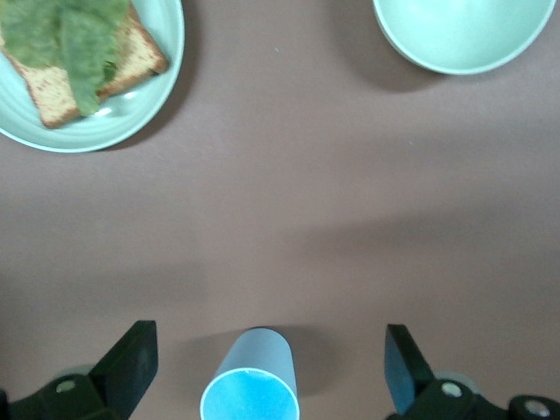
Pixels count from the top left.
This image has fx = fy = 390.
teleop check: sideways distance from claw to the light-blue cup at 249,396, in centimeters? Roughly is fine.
3 to the left
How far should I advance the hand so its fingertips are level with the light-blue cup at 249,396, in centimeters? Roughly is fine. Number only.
18
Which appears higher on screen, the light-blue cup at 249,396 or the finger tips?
the finger tips
